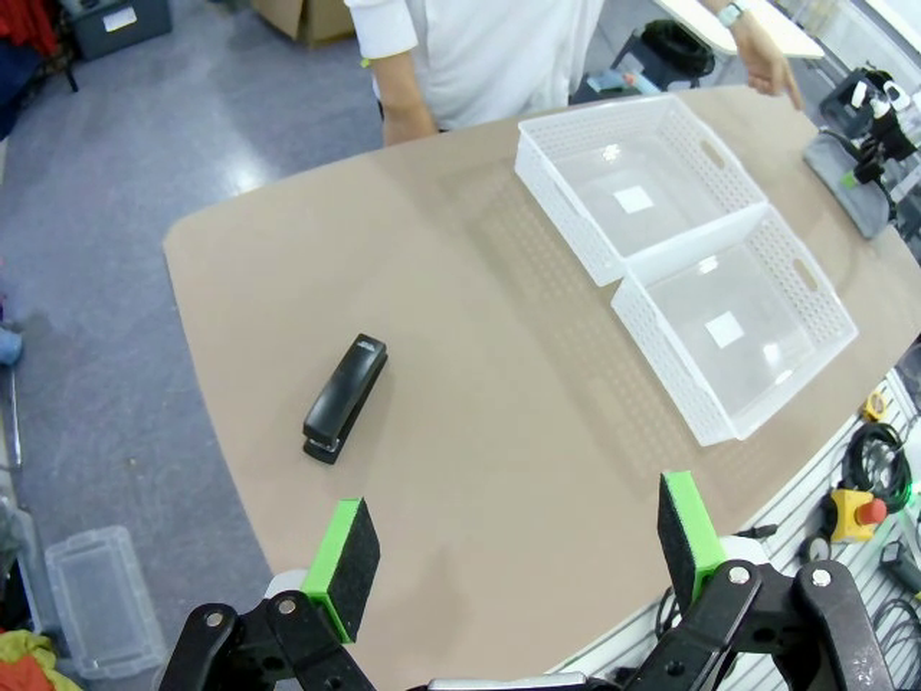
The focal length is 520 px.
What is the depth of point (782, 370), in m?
0.58
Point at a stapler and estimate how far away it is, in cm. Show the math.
Location: (347, 398)
Opposite edges: (311, 457), (372, 339)
Size in pixels = sqrt((372 - 311)^2 + (457 - 339)^2) = 133 px
True size: about 12.0 cm
Distance from the camera = focal length * true size / size in pixels = 520 * 12.0 / 133 = 46.9 cm
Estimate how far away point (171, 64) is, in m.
1.92
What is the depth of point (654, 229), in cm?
63.5
